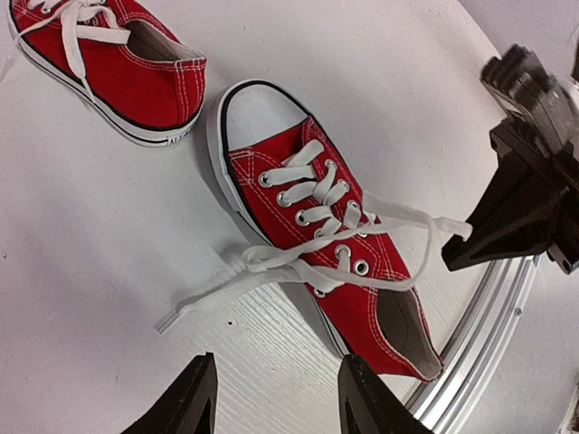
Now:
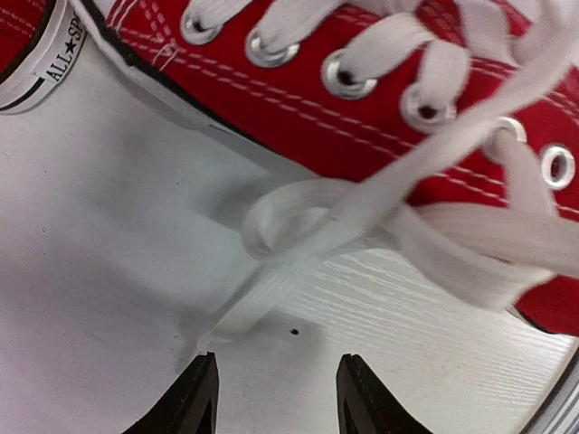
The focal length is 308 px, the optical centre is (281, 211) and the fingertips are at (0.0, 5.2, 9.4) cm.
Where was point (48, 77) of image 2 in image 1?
[169, 141]
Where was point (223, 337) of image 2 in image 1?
[196, 310]
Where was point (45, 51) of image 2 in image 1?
[179, 132]
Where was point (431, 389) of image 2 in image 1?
[292, 393]
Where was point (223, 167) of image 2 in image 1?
[229, 232]
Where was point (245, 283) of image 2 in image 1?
[219, 285]
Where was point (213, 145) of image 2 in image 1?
[230, 220]
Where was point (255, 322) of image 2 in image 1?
[213, 309]
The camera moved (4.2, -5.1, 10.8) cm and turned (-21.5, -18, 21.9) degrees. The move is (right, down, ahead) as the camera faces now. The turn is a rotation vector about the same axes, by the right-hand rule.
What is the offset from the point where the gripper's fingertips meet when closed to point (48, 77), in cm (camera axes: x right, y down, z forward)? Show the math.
Same point in image 1: (169, 141)
Lens distortion: too large to triangulate
Estimated depth ≈ 8.4 cm
Right of the camera ≈ -8.6 cm
Down from the camera ≈ -5.0 cm
From the fingertips = (right, down, depth) - fingertips = (-8.6, -5.0, 8.4) - (0.0, 5.2, 9.4) = (-8.6, -10.2, -1.0) cm
If I closed now, would that point be between the fingertips? no
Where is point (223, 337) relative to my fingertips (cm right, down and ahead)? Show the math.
Same point in image 1: (196, 310)
Lens distortion: small
With the camera's turn undone = (196, 310) rotated by (21.5, 18, -21.9) degrees = (314, 197)
Parallax in y = 197 - 337 = -140 px
Pixels from centre = 197 - 211 = -14 px
Depth = (focal length * move down - pixels from centre * move ahead) / parallax = (308 * (-5.1) - (-14) * 10.8) / (-140) = (-1570.8 - (-151.2)) / (-140) = -1419.6 / (-140) = 10.1 cm
Right of the camera ≈ -2.0 cm
Down from the camera ≈ 4.4 cm
From the fingertips = (right, down, depth) - fingertips = (-2.0, 4.4, 10.1) - (0.0, 5.2, 9.4) = (-2.0, -0.8, 0.7) cm
If I closed now, would that point be between the fingertips? maybe
